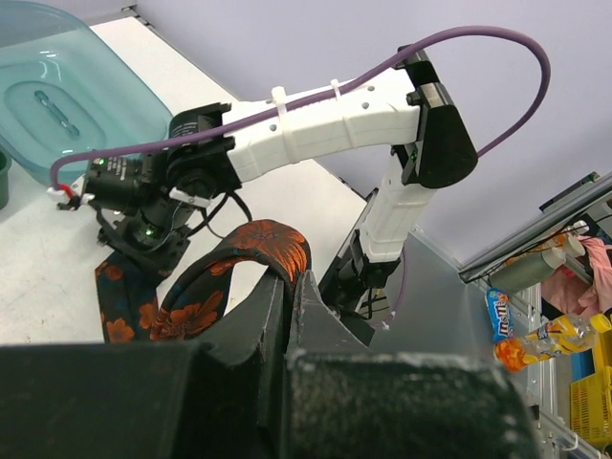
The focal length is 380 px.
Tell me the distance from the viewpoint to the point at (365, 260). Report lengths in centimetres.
57.7 centimetres
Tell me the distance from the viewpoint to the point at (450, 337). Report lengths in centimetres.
77.6 centimetres
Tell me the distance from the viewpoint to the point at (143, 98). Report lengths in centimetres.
66.7 centimetres
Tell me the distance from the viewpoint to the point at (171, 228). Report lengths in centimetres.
41.7 centimetres
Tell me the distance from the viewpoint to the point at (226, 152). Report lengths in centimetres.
33.5 centimetres
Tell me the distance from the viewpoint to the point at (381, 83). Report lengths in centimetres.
33.5 centimetres
